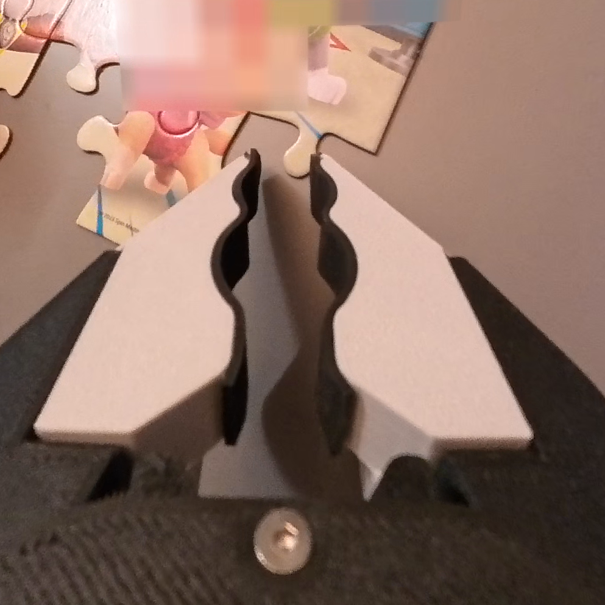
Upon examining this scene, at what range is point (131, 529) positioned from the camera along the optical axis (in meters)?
0.056

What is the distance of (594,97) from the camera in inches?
5.34

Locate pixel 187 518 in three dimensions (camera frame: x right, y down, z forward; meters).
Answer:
(-0.012, 0.021, 0.057)

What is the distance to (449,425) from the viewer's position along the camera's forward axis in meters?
0.070

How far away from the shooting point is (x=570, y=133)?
137 millimetres

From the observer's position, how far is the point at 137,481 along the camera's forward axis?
0.063m

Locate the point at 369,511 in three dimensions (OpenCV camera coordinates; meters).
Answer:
(0.007, 0.021, 0.058)

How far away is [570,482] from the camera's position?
0.215 feet

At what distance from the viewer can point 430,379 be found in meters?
0.075

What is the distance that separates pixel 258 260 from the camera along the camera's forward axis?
155 millimetres

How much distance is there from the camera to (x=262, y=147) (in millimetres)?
154

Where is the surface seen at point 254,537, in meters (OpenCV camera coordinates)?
(-0.005, 0.023, 0.056)
